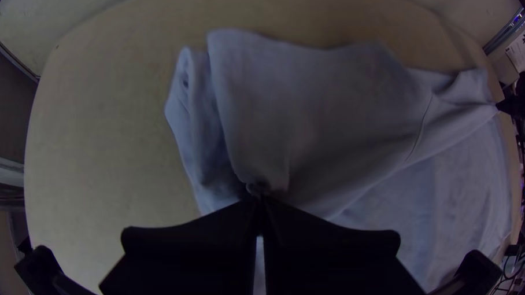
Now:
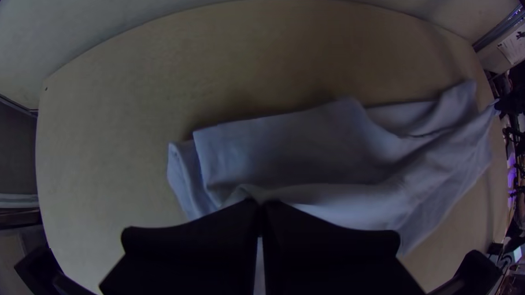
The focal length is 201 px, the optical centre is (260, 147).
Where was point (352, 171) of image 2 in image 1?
[390, 121]
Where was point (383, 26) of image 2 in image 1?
[400, 10]
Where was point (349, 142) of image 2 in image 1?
[384, 90]
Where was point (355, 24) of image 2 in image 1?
[374, 3]
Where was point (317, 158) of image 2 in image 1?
[353, 99]
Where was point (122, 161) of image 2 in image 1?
[121, 100]
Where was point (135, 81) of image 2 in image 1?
[151, 27]
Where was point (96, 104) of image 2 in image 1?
[105, 50]
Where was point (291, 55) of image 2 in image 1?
[316, 15]
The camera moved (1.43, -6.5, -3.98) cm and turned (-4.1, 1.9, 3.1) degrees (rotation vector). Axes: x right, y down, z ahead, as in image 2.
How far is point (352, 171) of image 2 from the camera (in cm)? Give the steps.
Match in image 1: (390, 121)
Lens distortion: too large to triangulate
Depth ≈ 19.2 cm
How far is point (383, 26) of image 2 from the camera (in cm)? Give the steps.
Match in image 1: (400, 10)
Lens distortion: too large to triangulate
Depth ≈ 26.4 cm
